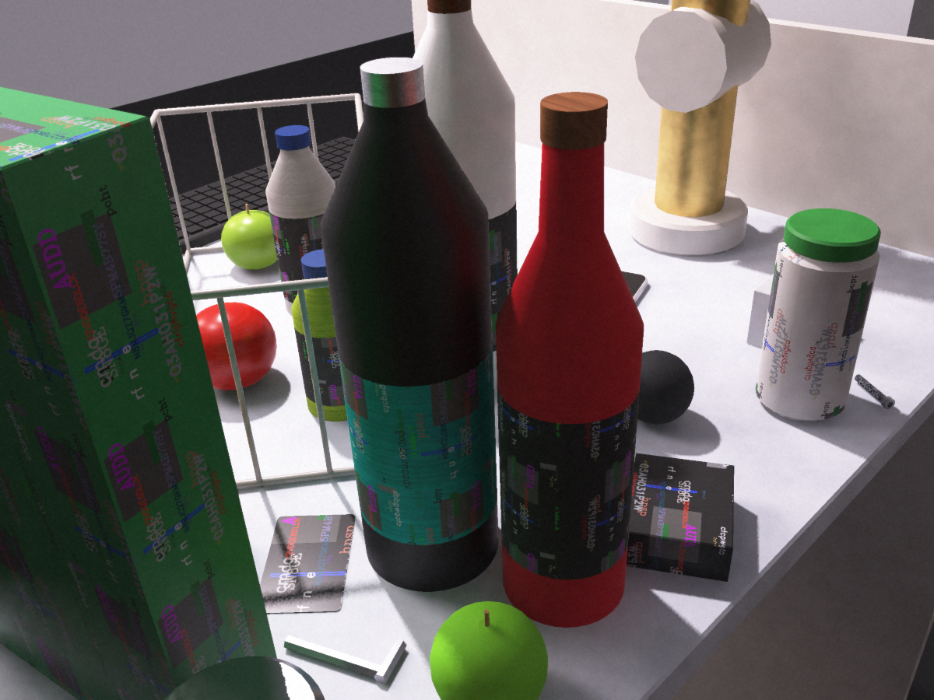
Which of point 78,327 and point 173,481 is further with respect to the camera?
point 173,481

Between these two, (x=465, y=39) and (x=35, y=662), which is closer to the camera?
(x=35, y=662)

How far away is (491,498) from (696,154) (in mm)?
500

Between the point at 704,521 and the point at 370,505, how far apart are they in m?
0.206

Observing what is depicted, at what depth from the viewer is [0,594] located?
48.0cm

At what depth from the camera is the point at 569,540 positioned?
485 mm

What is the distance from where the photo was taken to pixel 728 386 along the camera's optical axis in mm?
725

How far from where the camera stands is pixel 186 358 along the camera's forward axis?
13.77 inches

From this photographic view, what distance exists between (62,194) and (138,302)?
51 millimetres

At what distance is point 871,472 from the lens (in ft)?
2.149

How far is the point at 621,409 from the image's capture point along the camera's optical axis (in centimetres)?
44.9

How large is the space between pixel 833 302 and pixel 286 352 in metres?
0.457

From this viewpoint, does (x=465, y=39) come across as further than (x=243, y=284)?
No

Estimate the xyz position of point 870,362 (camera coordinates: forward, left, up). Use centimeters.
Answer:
(74.5, -34.0, -1.1)

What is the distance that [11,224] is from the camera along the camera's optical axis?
11.01 inches

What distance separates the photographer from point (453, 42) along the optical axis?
1.966 feet

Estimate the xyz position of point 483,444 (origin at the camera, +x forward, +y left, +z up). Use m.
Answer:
(0.514, -0.010, -0.055)
